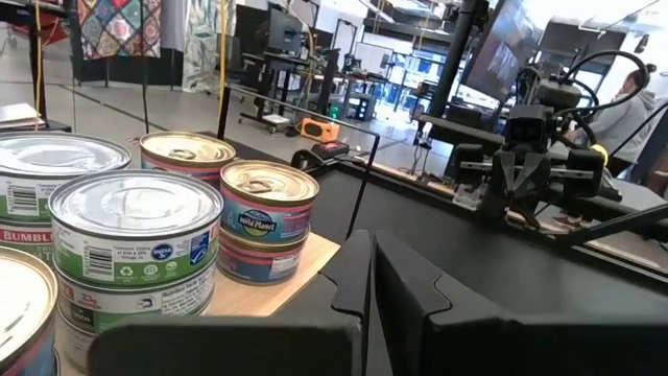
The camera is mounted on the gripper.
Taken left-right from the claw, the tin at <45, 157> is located 19 centimetres to the left.
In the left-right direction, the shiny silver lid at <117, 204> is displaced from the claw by 13 centimetres to the left.
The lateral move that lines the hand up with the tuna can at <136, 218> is 11 centimetres to the left.
